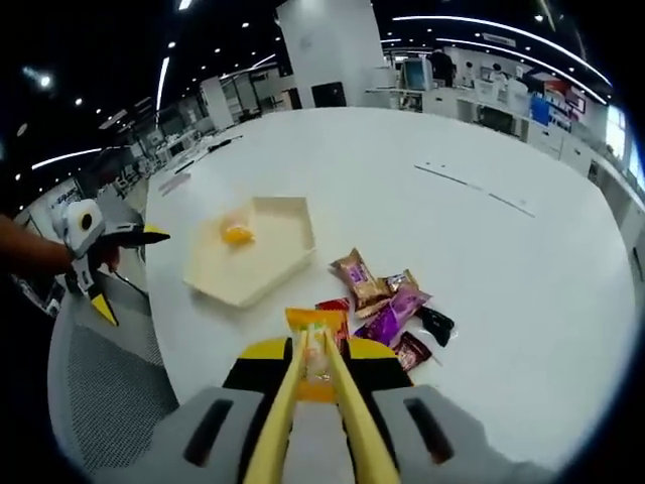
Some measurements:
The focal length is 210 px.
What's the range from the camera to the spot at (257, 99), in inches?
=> 199.8
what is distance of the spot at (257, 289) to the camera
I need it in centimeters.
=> 22.4
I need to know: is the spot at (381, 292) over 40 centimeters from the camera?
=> Nope.
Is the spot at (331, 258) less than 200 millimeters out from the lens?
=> Nope.
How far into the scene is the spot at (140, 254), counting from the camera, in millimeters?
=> 1037
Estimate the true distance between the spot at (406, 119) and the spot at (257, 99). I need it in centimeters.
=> 619.5
